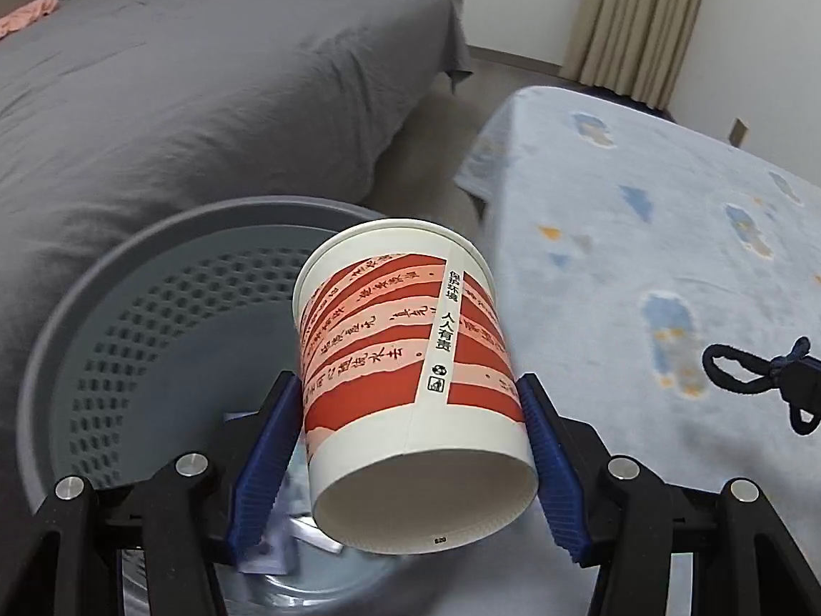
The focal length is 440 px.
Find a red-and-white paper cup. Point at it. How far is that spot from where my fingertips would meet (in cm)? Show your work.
Where the fingertips would meet: at (408, 384), depth ≈ 13.1 cm
Red-and-white paper cup: at (408, 399), depth ≈ 8.6 cm
Forward = object depth − fingertip depth = 8.6 − 13.1 = -4.5 cm
Right of the fingertips ≈ 0.0 cm
Down from the fingertips ≈ -0.9 cm
Total distance = √(forward² + right² + down²) = √((-4.5)² + 0.0² + (-0.9)²) = 4.6 cm
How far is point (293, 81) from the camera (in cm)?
49.2
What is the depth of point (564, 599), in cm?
14.0
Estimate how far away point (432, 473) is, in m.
0.082
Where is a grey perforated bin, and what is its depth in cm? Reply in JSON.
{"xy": [123, 334], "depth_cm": 25.1}
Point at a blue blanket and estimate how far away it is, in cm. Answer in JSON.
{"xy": [694, 255], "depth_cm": 31.7}
